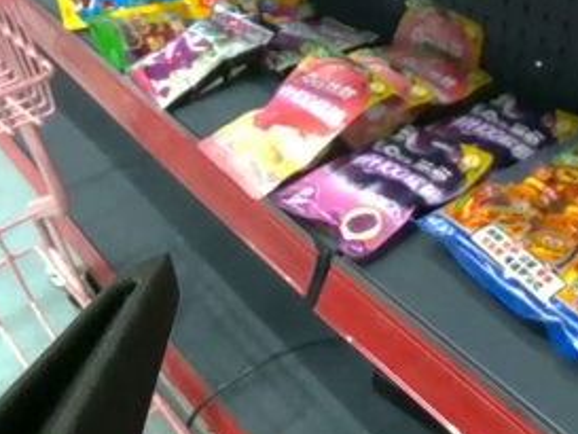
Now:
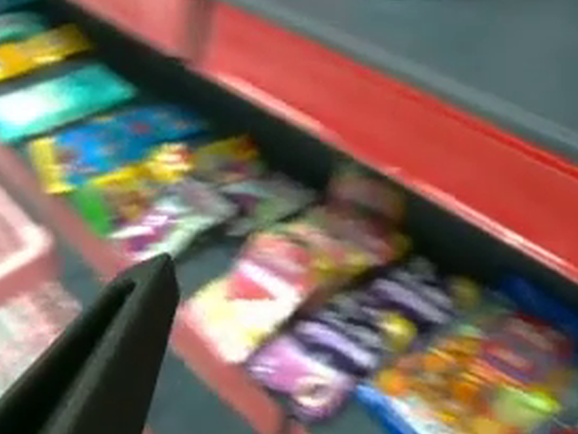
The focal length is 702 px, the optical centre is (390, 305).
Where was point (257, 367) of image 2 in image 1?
[290, 198]
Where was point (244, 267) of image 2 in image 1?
[282, 92]
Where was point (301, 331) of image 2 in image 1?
[350, 162]
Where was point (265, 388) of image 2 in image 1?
[299, 218]
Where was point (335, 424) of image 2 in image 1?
[389, 261]
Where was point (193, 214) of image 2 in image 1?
[227, 41]
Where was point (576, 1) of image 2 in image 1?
out of view
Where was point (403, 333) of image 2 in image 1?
[481, 164]
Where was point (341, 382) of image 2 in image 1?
[399, 212]
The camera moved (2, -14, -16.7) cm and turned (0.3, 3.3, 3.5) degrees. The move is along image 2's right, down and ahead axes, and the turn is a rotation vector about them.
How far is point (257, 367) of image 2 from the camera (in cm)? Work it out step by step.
Same point in image 1: (290, 198)
Lens distortion: small
Corrected for the turn = (290, 198) rotated by (-0.3, -3.3, -3.5) degrees = (242, 208)
Parallax in y = 208 - 367 = -159 px
Pixels from centre = 208 - 305 = -97 px
Depth = (focal length × move down - pixels from centre × move ahead) / parallax = (702 × (-14) - (-97) × (-16.7)) / (-159) = (-9828 - 1619.9) / (-159) = -11447.9 / (-159) = 72.0 cm
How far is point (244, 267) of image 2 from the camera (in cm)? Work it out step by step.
Same point in image 1: (282, 92)
Lens distortion: small
Corrected for the turn = (282, 92) rotated by (-0.3, -3.3, -3.5) degrees = (228, 102)
Parallax in y = 102 - 267 = -165 px
Pixels from centre = 102 - 305 = -203 px
Depth = (focal length × move down - pixels from centre × move ahead) / parallax = (702 × (-14) - (-203) × (-16.7)) / (-165) = (-9828 - 3390.1) / (-165) = -13218.1 / (-165) = 80.1 cm
